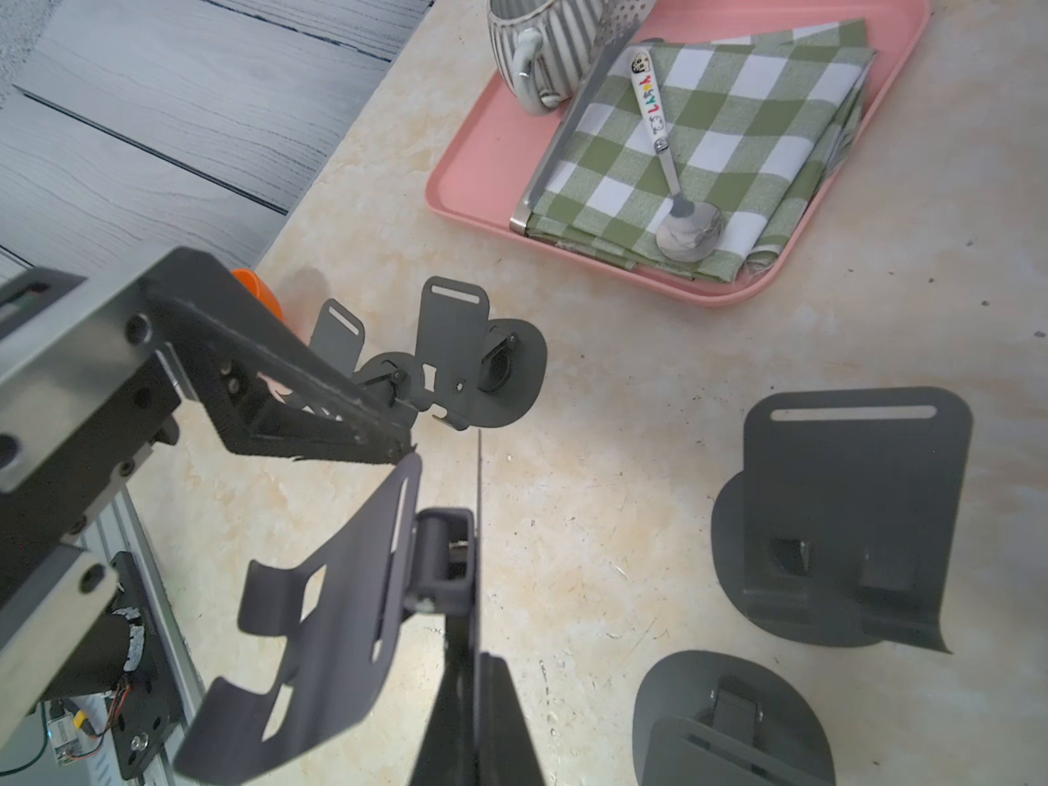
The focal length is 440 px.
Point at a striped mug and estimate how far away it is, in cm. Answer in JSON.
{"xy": [542, 34], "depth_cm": 31.7}
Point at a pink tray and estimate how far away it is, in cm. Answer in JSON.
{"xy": [481, 175], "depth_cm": 40.1}
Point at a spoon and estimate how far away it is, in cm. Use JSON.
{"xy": [691, 227], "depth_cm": 26.9}
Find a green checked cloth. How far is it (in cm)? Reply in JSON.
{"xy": [760, 96], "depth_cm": 28.3}
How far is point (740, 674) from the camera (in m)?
0.212
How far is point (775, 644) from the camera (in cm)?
21.1
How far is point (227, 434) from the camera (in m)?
0.141
